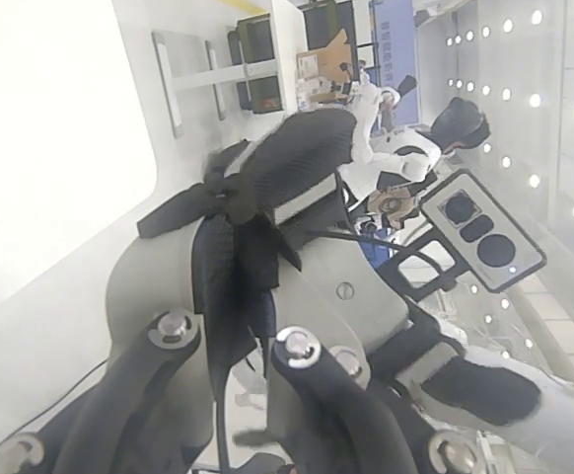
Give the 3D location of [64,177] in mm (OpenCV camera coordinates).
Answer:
(-239, -64, 445)

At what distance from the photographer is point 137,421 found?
0.260ft

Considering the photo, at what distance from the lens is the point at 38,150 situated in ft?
1.35

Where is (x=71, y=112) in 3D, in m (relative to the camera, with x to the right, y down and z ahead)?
(-0.241, -0.138, 0.464)

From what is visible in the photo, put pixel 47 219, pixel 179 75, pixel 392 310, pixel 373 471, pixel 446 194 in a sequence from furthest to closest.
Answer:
pixel 179 75 → pixel 47 219 → pixel 446 194 → pixel 392 310 → pixel 373 471

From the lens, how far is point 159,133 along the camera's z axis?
78.06 inches

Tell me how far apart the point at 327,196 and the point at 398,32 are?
6.62 meters

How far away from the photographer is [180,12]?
231.7 centimetres

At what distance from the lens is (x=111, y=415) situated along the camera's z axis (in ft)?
0.25

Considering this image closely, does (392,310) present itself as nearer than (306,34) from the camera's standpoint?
Yes

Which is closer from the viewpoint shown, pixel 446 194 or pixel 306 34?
pixel 446 194

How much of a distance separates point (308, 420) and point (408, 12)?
6.85 meters

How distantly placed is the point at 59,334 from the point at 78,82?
3.401 ft

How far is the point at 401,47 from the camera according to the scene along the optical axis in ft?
20.05

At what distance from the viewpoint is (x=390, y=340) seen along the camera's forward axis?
0.628 feet

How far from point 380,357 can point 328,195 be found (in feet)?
0.25

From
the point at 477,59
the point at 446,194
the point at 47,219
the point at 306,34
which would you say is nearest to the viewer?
the point at 446,194

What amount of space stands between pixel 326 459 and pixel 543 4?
7.51 meters

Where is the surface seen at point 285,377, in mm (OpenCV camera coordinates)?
(-1, 29, 91)

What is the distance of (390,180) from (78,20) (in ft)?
6.17

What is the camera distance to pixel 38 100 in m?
0.42

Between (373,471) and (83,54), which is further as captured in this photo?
(83,54)

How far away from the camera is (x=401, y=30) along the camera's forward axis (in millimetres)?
6057
